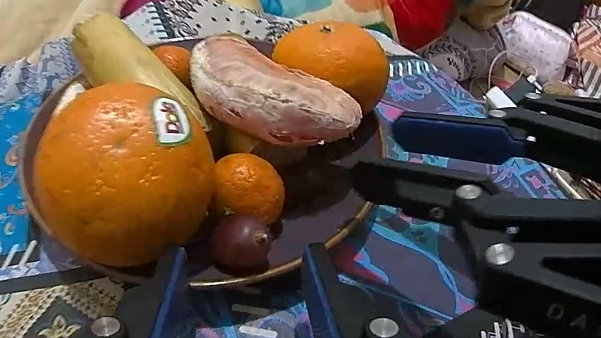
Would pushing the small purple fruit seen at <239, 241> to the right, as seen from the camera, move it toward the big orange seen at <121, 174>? No.
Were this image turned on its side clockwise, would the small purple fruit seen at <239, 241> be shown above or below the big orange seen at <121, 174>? Below.
